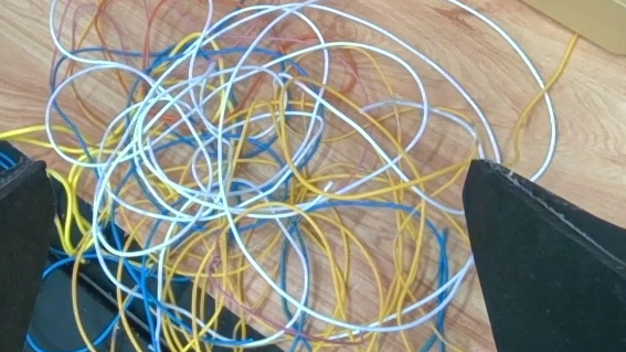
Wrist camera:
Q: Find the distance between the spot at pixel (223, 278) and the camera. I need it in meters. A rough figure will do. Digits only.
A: 0.39
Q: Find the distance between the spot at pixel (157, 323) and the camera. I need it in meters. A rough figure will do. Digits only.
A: 0.39
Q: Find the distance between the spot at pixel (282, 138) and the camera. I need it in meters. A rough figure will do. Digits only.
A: 0.39
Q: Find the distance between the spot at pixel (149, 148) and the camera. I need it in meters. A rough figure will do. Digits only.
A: 0.36
